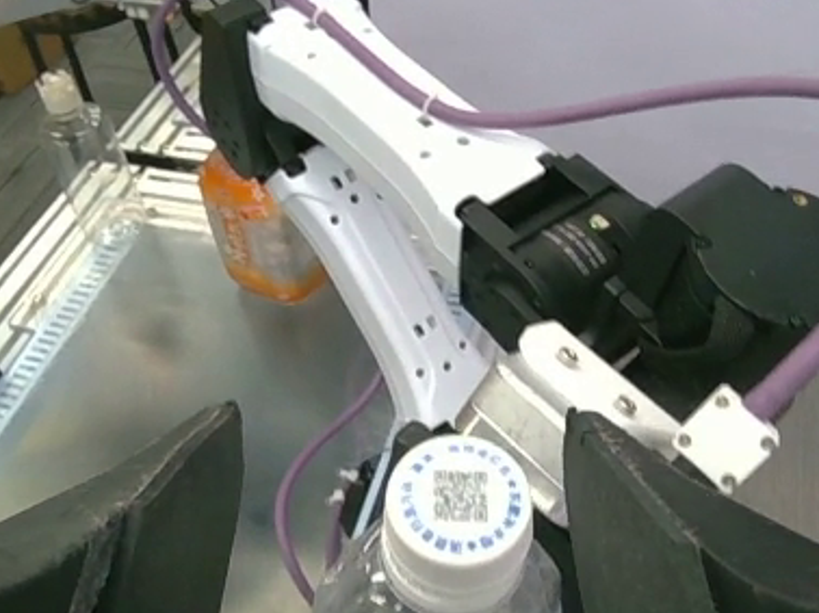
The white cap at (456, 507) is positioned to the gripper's right.
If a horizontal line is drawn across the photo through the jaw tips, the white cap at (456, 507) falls below it.
